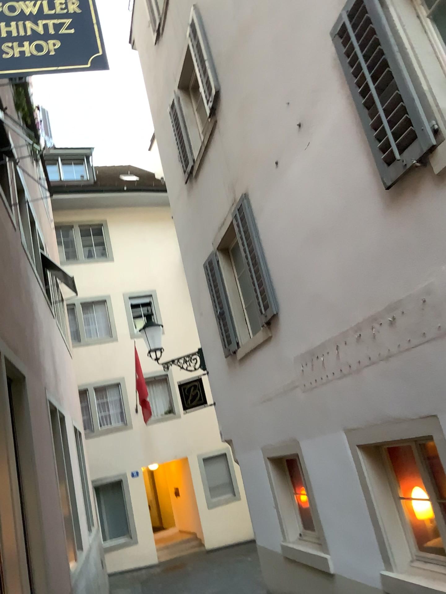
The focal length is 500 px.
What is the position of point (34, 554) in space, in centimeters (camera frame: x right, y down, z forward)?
(-163, 230, 432)

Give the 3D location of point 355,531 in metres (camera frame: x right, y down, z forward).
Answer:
(1.23, 2.21, 4.55)

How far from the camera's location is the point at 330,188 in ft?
13.8

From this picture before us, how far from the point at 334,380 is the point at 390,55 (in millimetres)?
2713

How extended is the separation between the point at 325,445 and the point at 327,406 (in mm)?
429

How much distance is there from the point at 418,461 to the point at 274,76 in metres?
3.77

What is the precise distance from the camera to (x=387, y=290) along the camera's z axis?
366cm

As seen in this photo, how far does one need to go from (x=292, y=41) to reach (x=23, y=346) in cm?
373

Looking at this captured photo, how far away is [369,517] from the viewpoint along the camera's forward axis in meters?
4.28

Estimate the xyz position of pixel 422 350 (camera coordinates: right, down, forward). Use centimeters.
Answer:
(138, 41, 341)

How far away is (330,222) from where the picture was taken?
428 cm

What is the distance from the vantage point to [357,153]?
376cm

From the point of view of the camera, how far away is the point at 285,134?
486 centimetres

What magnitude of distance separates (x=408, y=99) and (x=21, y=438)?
383cm

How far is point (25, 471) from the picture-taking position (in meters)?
4.16

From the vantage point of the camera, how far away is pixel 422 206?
10.4 feet

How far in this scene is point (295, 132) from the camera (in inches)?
184
